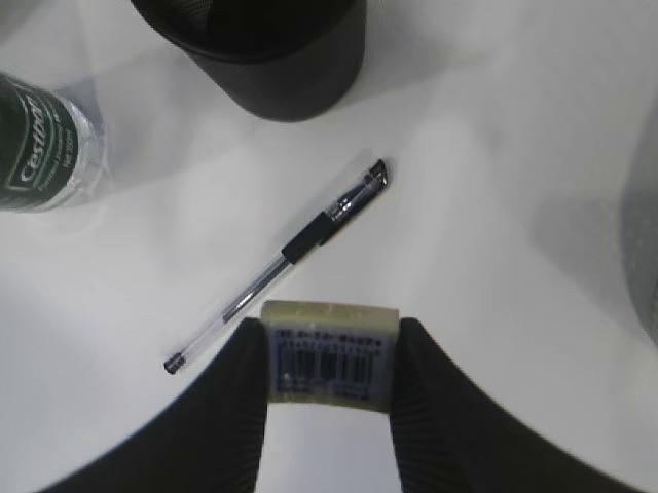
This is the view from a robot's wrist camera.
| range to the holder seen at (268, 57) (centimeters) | 15.9 |
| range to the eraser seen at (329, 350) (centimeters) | 11.1 |
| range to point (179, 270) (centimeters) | 26.5 |
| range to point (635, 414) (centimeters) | 25.0 |
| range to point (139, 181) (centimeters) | 26.6 |
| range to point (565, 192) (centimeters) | 25.2 |
